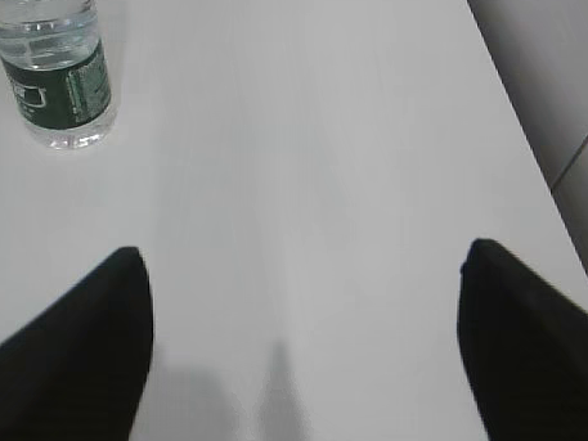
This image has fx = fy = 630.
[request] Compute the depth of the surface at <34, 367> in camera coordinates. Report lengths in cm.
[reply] ~8.2 centimetres
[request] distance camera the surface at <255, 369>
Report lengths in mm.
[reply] ~354 millimetres
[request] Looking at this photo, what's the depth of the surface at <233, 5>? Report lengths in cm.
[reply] ~51.5 centimetres
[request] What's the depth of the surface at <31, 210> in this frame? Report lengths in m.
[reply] ~0.395 metres
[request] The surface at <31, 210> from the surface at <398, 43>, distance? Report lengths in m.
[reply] ~0.306 metres
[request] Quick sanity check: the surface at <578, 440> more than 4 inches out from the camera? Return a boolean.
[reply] False
